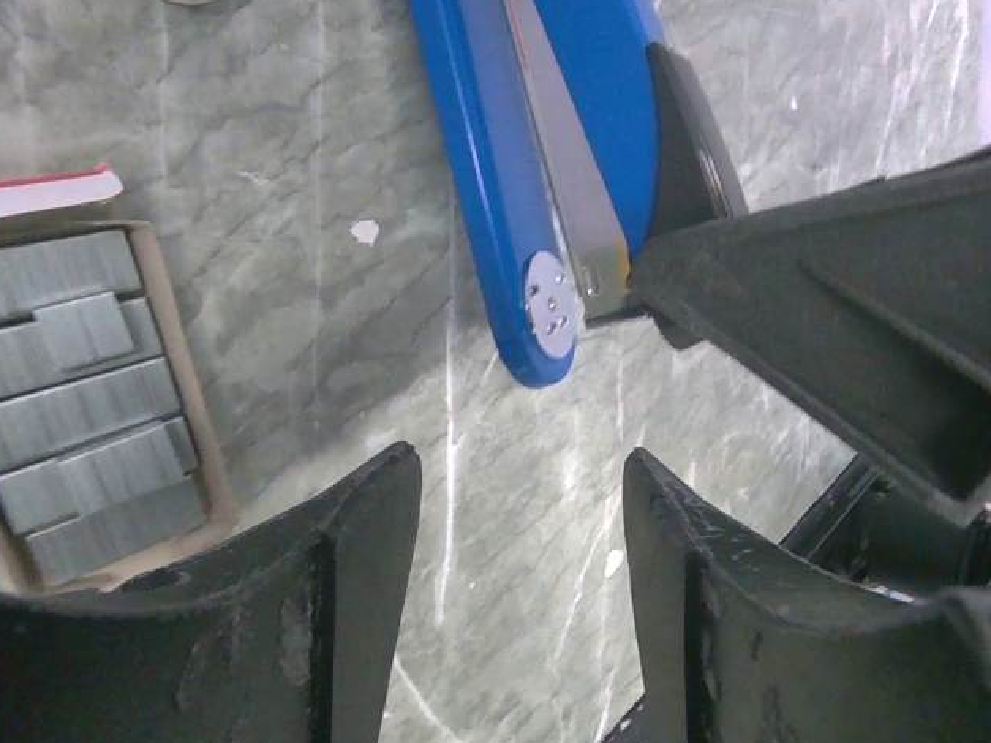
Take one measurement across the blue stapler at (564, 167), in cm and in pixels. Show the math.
True size ≈ 6.0 cm
Opposite edges: (459, 194), (718, 129)
Size in pixels = √((718 − 459)² + (194 − 129)²) = 267 px
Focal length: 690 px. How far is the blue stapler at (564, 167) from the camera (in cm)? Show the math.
Depth = focal length × true size / size in pixels = 690 × 6.0 / 267 = 15.5 cm
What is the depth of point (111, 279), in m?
0.134
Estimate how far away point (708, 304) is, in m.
0.142
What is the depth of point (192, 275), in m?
0.150
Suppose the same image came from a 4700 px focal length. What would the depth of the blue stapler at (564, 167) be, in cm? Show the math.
Depth = focal length × true size / size in pixels = 4700 × 6.0 / 267 = 105.6 cm
